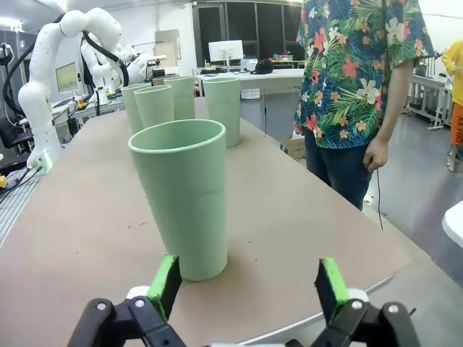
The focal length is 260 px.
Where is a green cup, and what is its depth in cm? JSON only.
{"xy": [179, 155], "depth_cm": 19.5}
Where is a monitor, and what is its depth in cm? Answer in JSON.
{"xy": [66, 74], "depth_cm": 284.5}
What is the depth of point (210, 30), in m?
5.616
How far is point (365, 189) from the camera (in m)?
0.862
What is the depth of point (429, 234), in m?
1.454
